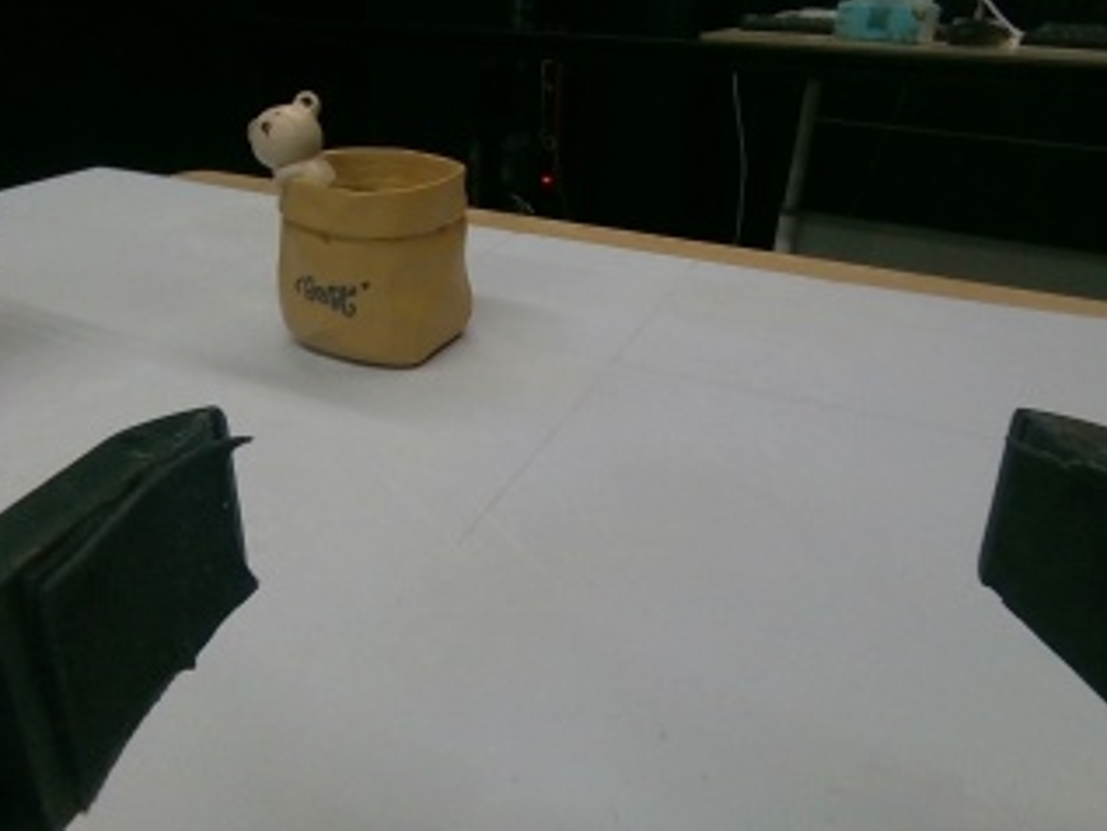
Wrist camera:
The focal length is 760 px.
**Question:** Estimate how far from the lens the tan cup is. Reply in plain English.
**Answer:** Maybe 0.306 m.

**Question:** Determine the physical width of the tan cup. Reply in plain English.
**Answer:** 0.076 m

